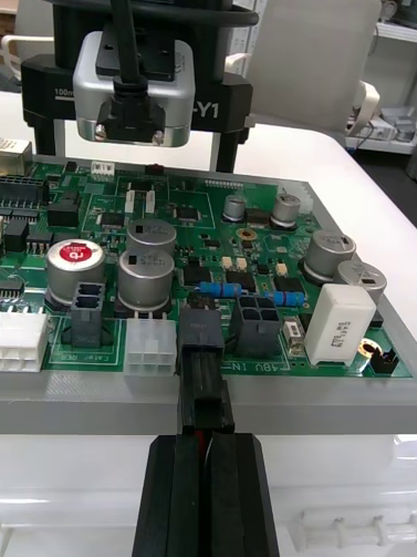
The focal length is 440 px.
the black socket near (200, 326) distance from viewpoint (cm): 12
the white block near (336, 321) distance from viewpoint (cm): 12
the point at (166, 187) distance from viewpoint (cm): 22
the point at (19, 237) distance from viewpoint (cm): 16
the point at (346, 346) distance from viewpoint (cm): 13
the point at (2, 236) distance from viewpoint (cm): 17
